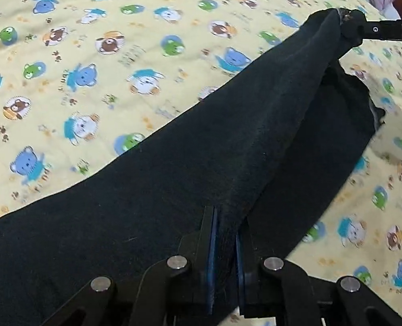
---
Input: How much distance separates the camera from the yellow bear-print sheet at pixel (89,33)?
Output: About 22.5 cm
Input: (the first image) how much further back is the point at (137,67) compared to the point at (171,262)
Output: About 14.8 cm
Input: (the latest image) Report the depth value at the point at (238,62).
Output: About 24.8 cm
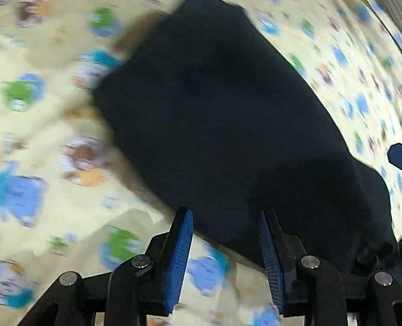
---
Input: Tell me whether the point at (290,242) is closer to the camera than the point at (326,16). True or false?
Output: True
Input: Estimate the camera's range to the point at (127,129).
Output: About 14.7 cm
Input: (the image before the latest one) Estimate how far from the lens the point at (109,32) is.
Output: About 23.1 cm
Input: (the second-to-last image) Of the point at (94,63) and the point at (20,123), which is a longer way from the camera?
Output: The point at (94,63)
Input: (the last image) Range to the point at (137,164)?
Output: About 15.2 cm
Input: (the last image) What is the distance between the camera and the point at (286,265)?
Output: About 7.4 cm
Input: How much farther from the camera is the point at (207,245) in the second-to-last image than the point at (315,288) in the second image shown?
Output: 3.0 cm
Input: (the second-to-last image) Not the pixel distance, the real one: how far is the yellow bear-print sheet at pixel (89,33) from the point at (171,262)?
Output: About 25.3 cm
